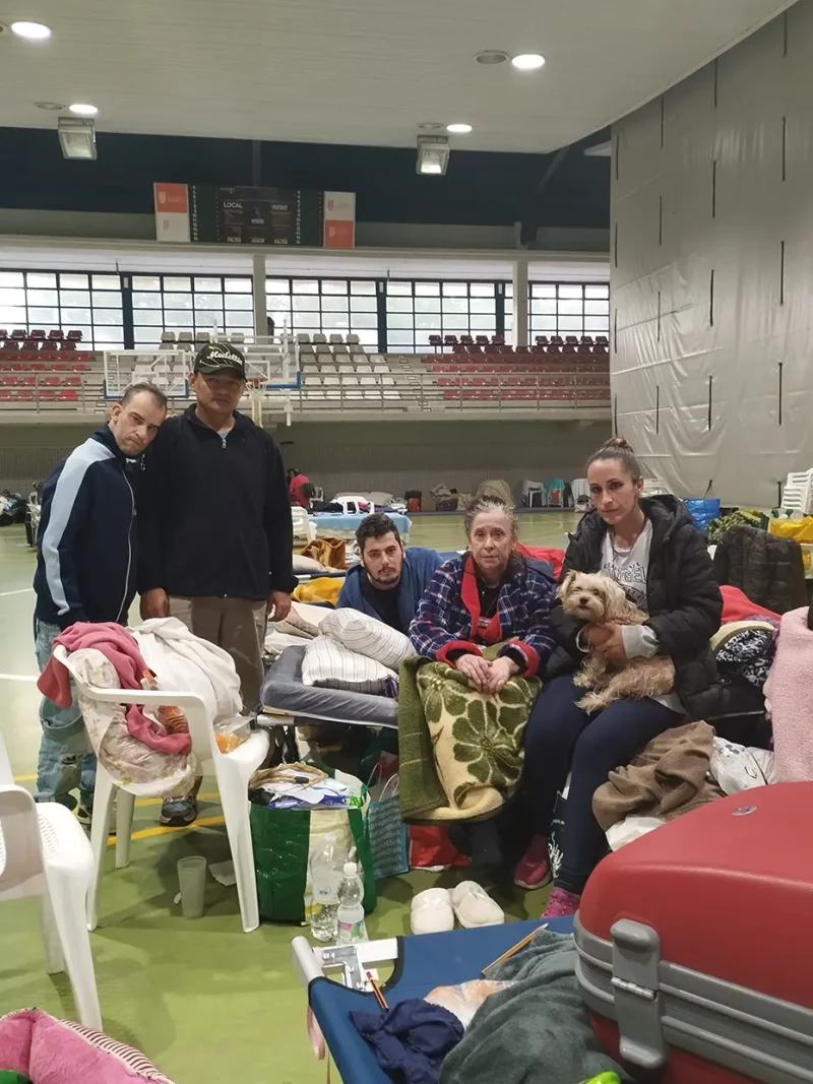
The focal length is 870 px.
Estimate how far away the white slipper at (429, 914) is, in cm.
251.2
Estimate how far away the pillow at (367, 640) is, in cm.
334.6
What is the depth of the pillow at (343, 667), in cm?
321.3
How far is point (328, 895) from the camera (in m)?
2.623
